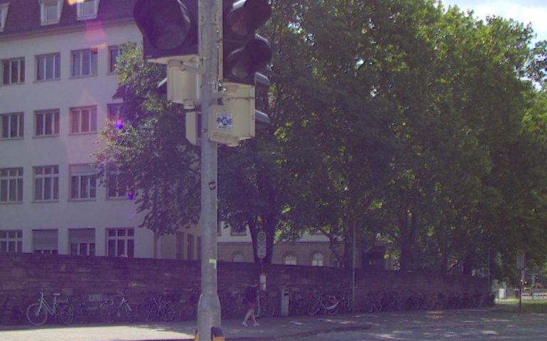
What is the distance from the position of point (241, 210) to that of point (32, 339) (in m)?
12.3

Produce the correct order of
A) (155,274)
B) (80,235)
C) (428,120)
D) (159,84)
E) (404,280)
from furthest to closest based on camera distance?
(404,280), (80,235), (428,120), (155,274), (159,84)

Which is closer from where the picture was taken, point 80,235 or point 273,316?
point 273,316

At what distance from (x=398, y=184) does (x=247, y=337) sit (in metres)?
24.0

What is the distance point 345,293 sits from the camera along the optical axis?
35.6 meters

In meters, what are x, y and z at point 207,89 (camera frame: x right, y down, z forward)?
(-0.46, -0.53, 4.87)

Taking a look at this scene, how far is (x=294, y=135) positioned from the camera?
2750 cm

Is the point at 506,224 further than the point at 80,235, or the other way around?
the point at 506,224

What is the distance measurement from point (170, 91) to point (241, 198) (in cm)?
2075

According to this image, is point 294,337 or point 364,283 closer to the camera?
point 294,337

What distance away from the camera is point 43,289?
21.9m

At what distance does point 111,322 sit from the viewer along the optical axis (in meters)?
20.5

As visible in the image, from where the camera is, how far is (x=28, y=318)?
2088cm

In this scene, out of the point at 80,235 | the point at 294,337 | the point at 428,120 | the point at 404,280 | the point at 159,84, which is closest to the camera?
the point at 159,84

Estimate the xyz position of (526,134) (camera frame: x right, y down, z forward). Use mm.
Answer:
(11165, -1400, 34965)

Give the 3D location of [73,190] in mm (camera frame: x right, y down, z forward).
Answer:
(-11100, 933, 37909)

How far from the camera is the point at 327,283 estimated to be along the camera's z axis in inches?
1373

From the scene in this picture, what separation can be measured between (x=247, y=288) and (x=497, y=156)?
19.2m

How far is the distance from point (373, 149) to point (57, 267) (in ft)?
41.5

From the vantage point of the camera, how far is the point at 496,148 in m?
37.9

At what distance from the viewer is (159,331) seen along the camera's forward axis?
18762 millimetres

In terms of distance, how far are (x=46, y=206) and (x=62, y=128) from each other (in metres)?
4.32

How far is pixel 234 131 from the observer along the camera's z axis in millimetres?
5010
